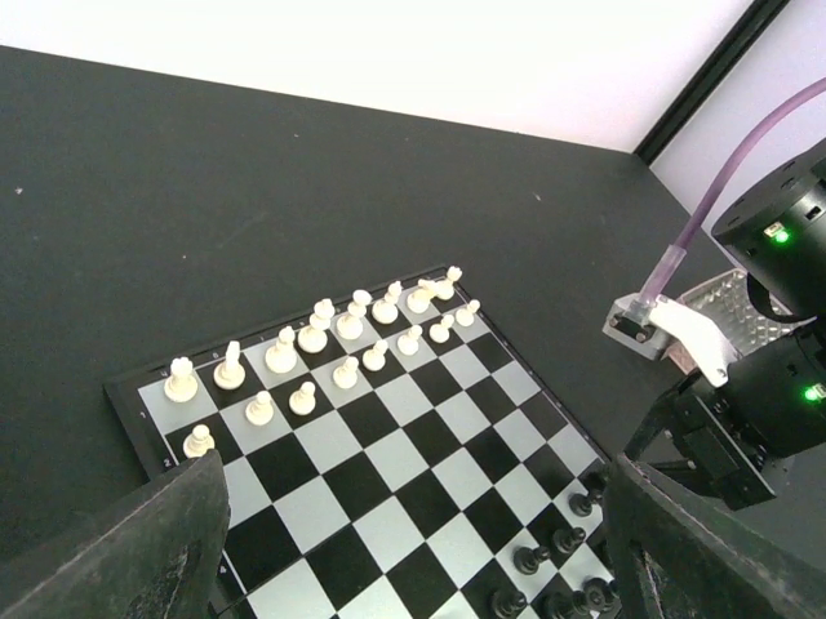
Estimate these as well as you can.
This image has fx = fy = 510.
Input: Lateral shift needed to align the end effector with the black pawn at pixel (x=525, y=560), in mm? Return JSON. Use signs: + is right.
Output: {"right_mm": 64}
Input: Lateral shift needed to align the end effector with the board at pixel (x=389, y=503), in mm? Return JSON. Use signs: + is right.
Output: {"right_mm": -18}
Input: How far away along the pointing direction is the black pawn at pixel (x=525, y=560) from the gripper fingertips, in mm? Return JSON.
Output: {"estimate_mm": 135}
